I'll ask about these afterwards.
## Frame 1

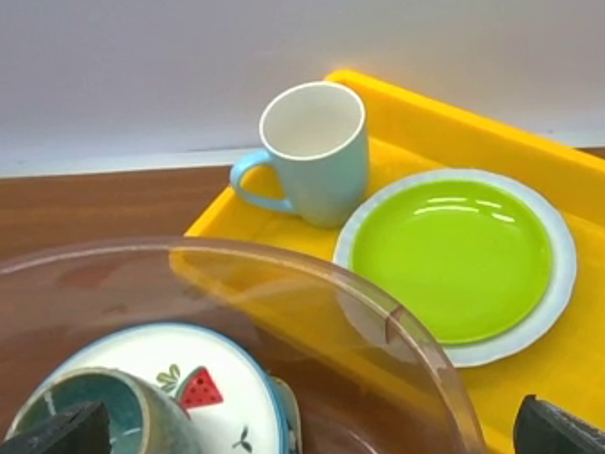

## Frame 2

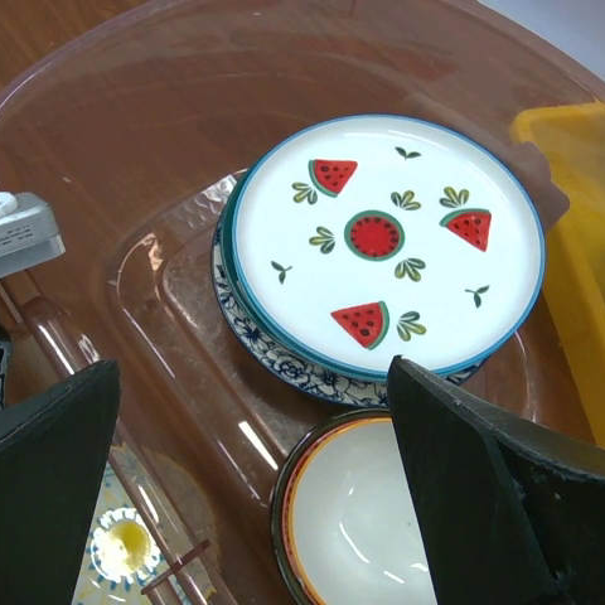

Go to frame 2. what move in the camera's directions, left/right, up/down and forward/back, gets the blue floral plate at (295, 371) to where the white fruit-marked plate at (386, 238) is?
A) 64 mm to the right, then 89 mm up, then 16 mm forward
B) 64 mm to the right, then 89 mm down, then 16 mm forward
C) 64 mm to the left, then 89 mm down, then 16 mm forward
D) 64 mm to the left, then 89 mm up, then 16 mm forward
A
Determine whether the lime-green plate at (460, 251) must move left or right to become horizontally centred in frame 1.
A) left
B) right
A
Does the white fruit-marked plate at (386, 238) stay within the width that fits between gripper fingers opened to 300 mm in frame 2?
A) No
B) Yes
B
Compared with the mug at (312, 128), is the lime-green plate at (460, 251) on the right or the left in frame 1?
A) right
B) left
A
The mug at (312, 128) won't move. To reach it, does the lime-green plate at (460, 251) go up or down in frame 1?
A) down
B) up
B
